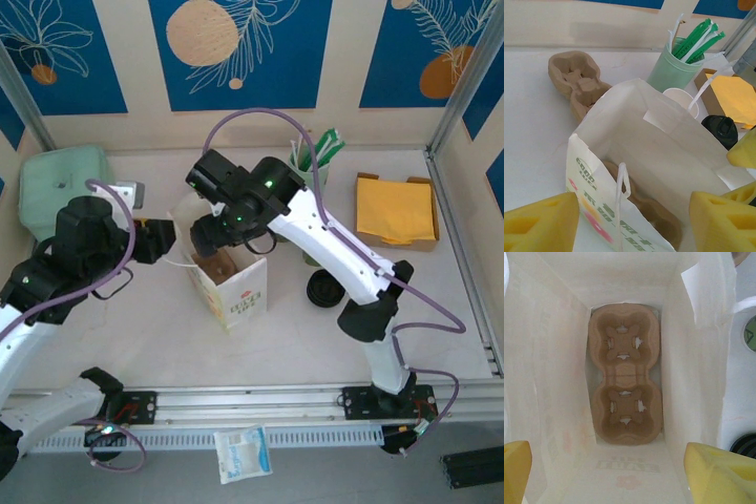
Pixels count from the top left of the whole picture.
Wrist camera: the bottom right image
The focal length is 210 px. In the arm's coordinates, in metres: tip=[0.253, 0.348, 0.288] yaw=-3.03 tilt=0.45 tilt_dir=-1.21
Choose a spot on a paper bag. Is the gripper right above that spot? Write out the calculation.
Paper bag: pixel (544, 384)
Where the gripper would land: (625, 392)
Gap right in the picture ≈ -0.065 m
Gap up in the picture ≈ 0.025 m
Picture right, in the arm's axes = (cos(yaw), sin(yaw)) = (cos(-3.03), sin(-3.03)) = (-0.994, -0.111)
Picture up, in the arm's axes = (-sin(yaw), cos(yaw)) = (0.111, -0.994)
Move = gap right × picture right + gap up × picture up = -0.065 × (-0.994, -0.111) + 0.025 × (0.111, -0.994) = (0.067, -0.018) m
Goal = tip + move = (0.253, 0.348) + (0.067, -0.018) = (0.320, 0.330) m
Length of the move = √(0.067² + (-0.018)²) = 0.069 m
Lined up (within 0.02 m)? 0.069 ≥ 0.02, so no
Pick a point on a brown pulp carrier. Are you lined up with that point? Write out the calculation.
Brown pulp carrier: pixel (623, 378)
Where the gripper would land: (625, 392)
Gap right in the picture ≈ -0.001 m
Gap up in the picture ≈ 0.024 m
Picture right, in the arm's axes = (cos(yaw), sin(yaw)) = (cos(-3.03), sin(-3.03)) = (-0.994, -0.111)
Picture up, in the arm's axes = (-sin(yaw), cos(yaw)) = (0.111, -0.994)
Move = gap right × picture right + gap up × picture up = -0.001 × (-0.994, -0.111) + 0.024 × (0.111, -0.994) = (0.004, -0.024) m
Goal = tip + move = (0.253, 0.348) + (0.004, -0.024) = (0.257, 0.324) m
Length of the move = √(0.004² + (-0.024)²) = 0.024 m
Lined up (within 0.02 m)? 0.024 ≥ 0.02, so no
